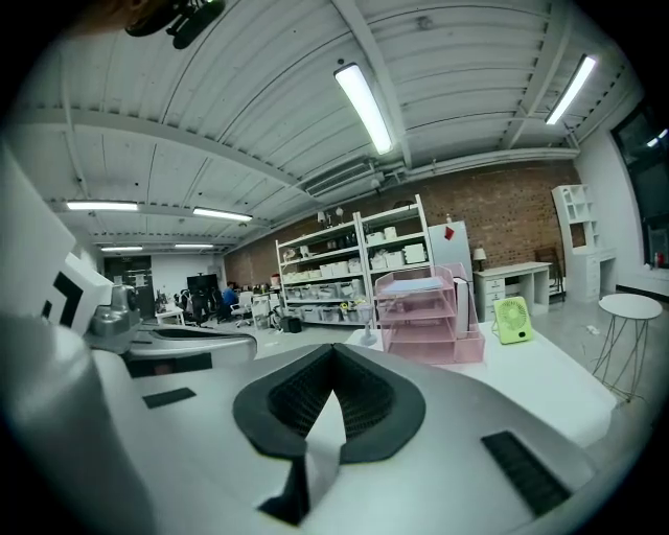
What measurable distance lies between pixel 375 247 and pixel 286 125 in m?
2.224

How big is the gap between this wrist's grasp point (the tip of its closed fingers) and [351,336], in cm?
70.4

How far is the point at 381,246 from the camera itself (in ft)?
8.469

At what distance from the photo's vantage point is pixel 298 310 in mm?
3154

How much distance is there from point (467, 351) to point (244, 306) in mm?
4593

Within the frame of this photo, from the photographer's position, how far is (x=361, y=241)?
249.4cm

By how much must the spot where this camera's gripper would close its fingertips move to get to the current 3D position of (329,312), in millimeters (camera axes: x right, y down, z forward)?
(-39, 800, 2675)

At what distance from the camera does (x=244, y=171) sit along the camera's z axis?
2.123 meters

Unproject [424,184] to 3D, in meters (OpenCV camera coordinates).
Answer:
(1.694, -1.494, 2.450)

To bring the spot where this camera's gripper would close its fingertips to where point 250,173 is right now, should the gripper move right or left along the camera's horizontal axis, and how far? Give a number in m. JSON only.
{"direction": "left", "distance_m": 1.354}

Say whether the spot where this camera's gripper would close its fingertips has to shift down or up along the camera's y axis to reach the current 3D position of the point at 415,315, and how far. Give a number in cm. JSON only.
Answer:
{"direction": "down", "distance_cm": 9.6}

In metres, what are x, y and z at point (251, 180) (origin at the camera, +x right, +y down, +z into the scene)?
(-1.427, -1.514, 2.400)

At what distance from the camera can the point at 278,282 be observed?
380.2 cm

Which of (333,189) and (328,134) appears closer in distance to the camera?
(328,134)

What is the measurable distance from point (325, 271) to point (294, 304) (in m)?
1.183

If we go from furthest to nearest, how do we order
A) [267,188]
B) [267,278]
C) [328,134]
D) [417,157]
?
[267,278] > [267,188] > [417,157] > [328,134]

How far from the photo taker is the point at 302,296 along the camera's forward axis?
3.170 meters

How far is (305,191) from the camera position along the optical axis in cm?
286.4

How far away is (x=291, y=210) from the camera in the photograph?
156.77 inches

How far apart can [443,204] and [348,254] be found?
79.01 inches

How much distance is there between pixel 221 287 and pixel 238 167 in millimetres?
4994

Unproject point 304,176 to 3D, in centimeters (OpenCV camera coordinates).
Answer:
(-50.9, -166.1, 265.4)

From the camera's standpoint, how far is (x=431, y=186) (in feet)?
7.859

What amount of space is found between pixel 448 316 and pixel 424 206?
2.788 m

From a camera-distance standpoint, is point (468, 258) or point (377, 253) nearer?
point (468, 258)

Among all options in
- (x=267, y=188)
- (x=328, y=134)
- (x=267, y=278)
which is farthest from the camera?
(x=267, y=278)

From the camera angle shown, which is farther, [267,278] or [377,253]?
[267,278]
